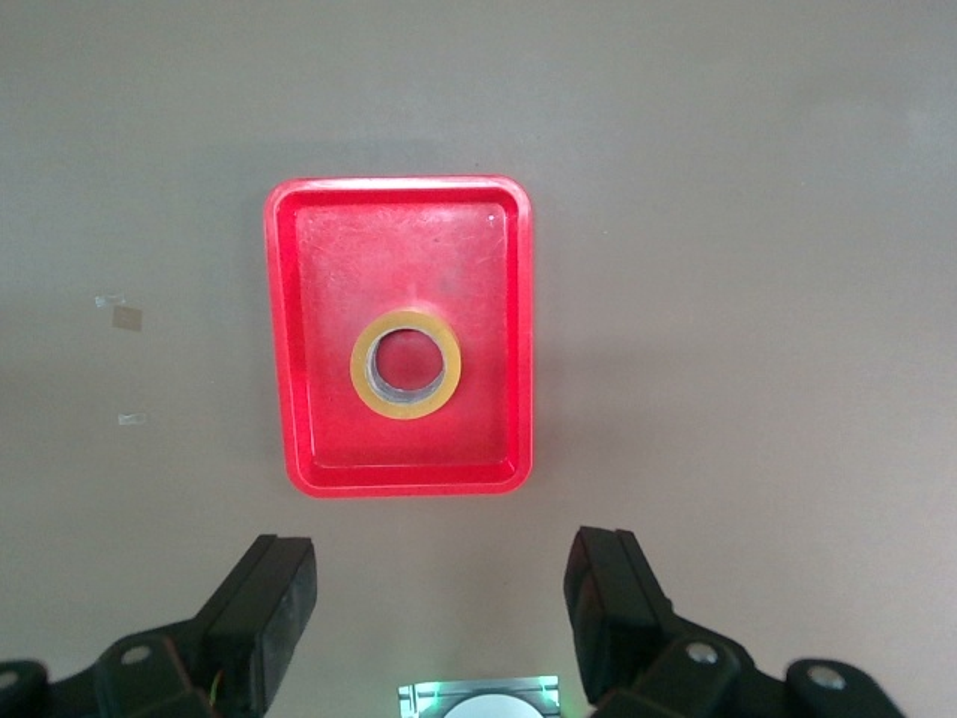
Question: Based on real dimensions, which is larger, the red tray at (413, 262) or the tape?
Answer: red tray

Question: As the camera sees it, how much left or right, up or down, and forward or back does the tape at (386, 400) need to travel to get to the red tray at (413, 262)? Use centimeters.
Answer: 3 right, 14 up, 1 forward

